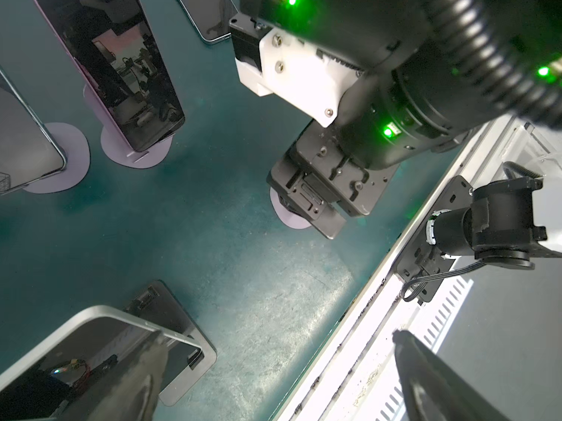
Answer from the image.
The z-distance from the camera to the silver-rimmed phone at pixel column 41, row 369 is 0.133 meters.
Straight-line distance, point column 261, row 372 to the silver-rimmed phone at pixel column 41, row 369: 0.231 meters.
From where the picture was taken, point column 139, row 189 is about 0.316 meters away.
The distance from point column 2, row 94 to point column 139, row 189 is 0.138 meters.
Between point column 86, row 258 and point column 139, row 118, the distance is 0.165 meters.
